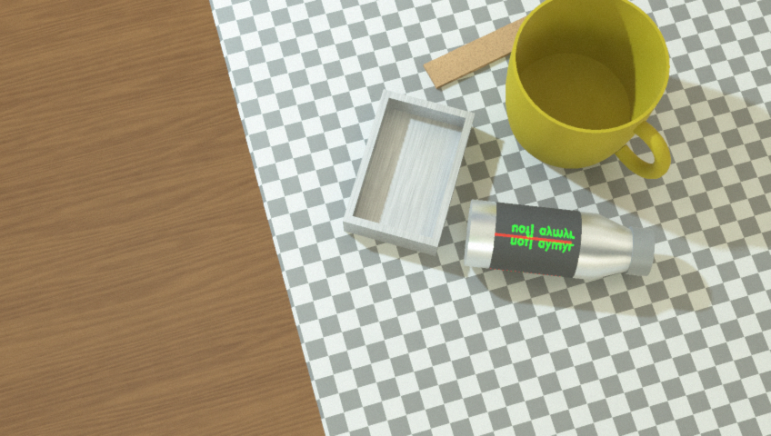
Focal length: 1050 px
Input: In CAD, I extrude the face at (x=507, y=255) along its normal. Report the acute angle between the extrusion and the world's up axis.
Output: about 50 degrees
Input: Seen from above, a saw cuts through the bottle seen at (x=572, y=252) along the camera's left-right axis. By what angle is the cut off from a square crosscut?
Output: about 85 degrees
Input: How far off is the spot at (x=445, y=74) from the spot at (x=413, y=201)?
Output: about 94 millimeters
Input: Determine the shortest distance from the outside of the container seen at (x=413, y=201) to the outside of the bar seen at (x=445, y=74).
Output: about 19 millimeters
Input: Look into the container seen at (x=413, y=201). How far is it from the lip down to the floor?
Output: about 17 millimeters
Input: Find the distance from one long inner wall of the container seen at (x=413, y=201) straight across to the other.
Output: about 52 millimeters
